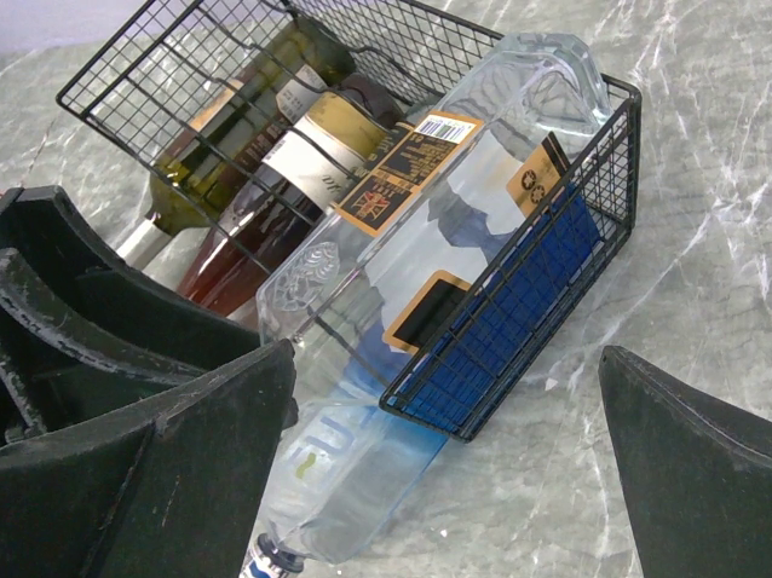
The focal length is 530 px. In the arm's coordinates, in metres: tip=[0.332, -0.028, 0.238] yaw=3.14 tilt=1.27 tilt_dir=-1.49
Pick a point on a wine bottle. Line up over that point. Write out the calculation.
Wine bottle: at (264, 102)
Where the gripper would land: (547, 440)
Offset right in the picture: about -0.211 m
Offset up in the picture: about 0.271 m
Picture right, in the arm's axes = (cos(yaw), sin(yaw)) = (cos(3.14), sin(3.14)) = (-1.000, 0.002)
Picture up, in the arm's axes = (-sin(yaw), cos(yaw)) = (-0.002, -1.000)
Move = offset right * picture right + offset up * picture up = -0.211 * (-1.000, 0.002) + 0.271 * (-0.002, -1.000) = (0.210, -0.271) m
New position = tip + move = (0.332, -0.028) + (0.210, -0.271) = (0.542, -0.299) m
Length of the move = sqrt(0.210^2 + (-0.271)^2) = 0.343 m
Lined up before moving (within 0.02 m)? 0.343 >= 0.02, so no
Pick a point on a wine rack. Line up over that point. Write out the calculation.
Wine rack: at (396, 51)
Where the gripper would land: (547, 440)
Offset right in the picture: about -0.125 m
Offset up in the picture: about 0.369 m
Picture right, in the arm's axes = (cos(yaw), sin(yaw)) = (cos(3.14), sin(3.14)) = (-1.000, 0.002)
Picture up, in the arm's axes = (-sin(yaw), cos(yaw)) = (-0.002, -1.000)
Move = offset right * picture right + offset up * picture up = -0.125 * (-1.000, 0.002) + 0.369 * (-0.002, -1.000) = (0.124, -0.369) m
New position = tip + move = (0.332, -0.028) + (0.124, -0.369) = (0.456, -0.397) m
Length of the move = sqrt(0.124^2 + (-0.369)^2) = 0.389 m
Lined up before moving (within 0.02 m)? 0.389 >= 0.02, so no
